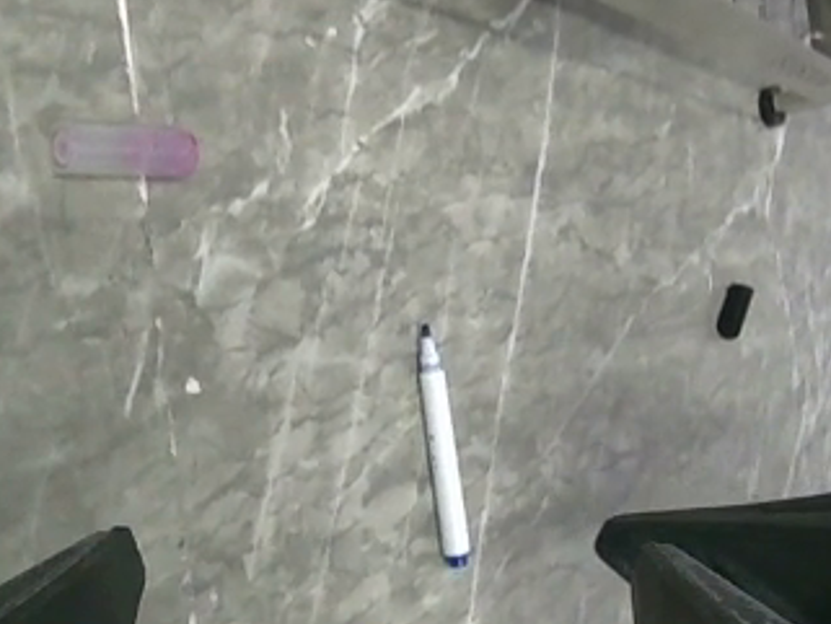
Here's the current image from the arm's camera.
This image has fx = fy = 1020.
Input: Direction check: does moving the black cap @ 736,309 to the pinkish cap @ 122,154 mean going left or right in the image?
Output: left
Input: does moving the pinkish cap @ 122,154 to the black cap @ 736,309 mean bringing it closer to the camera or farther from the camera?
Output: farther
